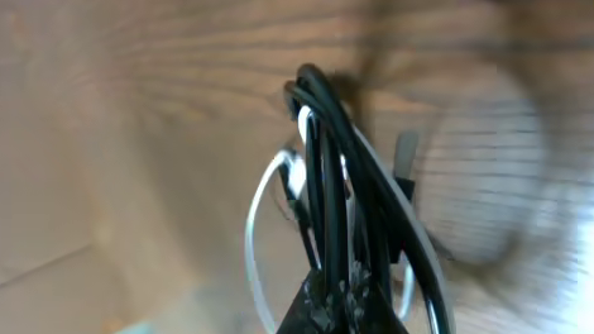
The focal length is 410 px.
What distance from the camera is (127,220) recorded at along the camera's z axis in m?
0.64

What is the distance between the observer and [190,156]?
13.88 inches

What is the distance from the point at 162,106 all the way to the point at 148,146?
8.2cm

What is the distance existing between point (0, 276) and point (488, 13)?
3.131 feet

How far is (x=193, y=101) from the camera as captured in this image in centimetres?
30.7

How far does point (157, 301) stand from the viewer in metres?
0.71

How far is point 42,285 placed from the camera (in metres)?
0.85

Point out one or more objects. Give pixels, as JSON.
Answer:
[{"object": "white cable", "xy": [252, 241]}]

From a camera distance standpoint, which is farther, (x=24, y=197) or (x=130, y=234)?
(x=24, y=197)

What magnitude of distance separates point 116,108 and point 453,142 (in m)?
0.41

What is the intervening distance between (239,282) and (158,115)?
0.541 feet

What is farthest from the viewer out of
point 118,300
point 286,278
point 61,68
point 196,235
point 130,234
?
point 118,300

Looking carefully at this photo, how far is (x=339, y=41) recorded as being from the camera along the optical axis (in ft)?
0.57

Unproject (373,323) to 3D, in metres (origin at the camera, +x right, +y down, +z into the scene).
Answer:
(0.013, 0.026, 0.067)

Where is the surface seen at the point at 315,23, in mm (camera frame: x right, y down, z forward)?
(8, -64, 181)

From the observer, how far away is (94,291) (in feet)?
2.99

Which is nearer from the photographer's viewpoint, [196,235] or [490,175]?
[490,175]

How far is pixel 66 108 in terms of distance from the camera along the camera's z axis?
680 millimetres
